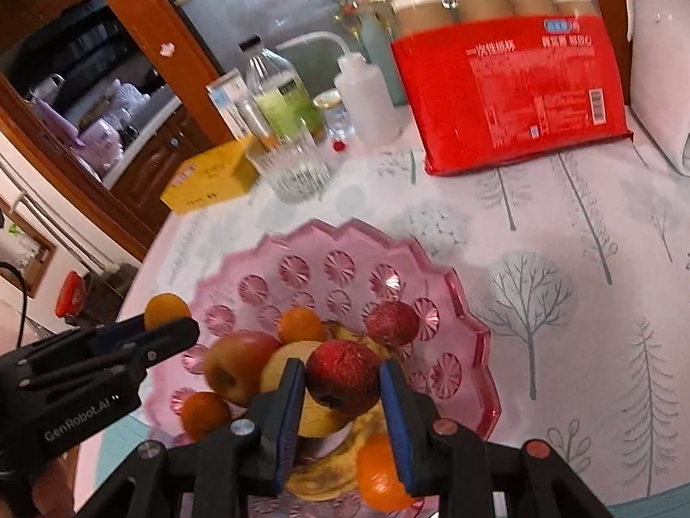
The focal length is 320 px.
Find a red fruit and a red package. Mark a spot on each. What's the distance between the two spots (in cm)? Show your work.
Red fruit: pixel (342, 370), depth: about 11.9 cm
Red package: pixel (505, 90), depth: about 23.6 cm
Gap across the image: about 27.4 cm
Depth gap = 23.6 - 11.9 = 11.7 cm
Total distance = sqrt(gap across the image^2 + depth gap^2) = sqrt(27.4^2 + 11.7^2) = 29.8 cm
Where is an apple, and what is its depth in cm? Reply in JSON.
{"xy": [236, 359], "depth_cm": 21.8}
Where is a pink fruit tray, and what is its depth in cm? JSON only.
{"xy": [342, 270], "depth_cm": 26.0}
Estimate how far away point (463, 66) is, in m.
0.229
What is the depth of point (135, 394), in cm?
10.2
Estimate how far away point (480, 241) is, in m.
0.273
